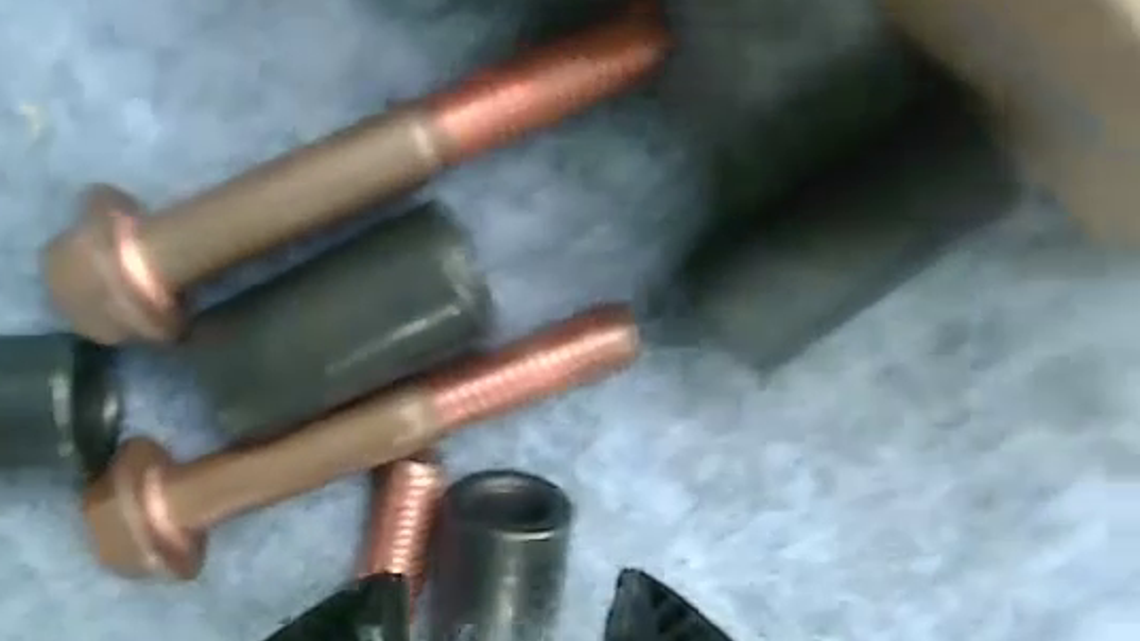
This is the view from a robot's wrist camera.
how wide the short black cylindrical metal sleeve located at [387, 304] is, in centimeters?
Roughly 1.7 centimeters.
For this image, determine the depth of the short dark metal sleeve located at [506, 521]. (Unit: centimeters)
Roughly 12.5 centimeters.
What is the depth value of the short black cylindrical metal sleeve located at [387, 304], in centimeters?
Roughly 11.0 centimeters.
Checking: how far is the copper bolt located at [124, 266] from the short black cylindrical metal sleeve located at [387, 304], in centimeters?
Roughly 3.0 centimeters.
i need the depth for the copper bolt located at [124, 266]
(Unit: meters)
Roughly 0.108 meters.
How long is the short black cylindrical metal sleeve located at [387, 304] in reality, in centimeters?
Roughly 3.6 centimeters.
